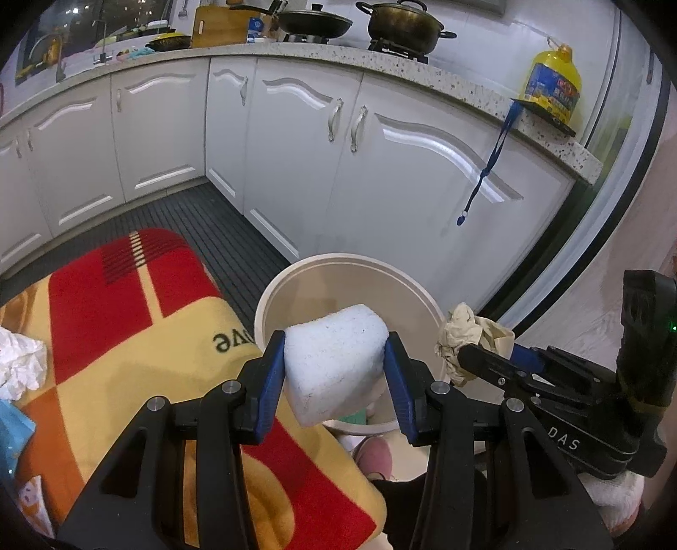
(1) Quick one: depth of the blue lanyard at x=491, y=161? Roughly is fine.
Solution: 0.30 meters
(2) Which of the white sponge block at x=334, y=364 and the point at x=344, y=184 is at the greater distance from the camera?
Solution: The point at x=344, y=184
(3) What depth would a depth sensor at the camera report for the point at x=203, y=190? Roughly is fine.
Solution: 1.19 meters
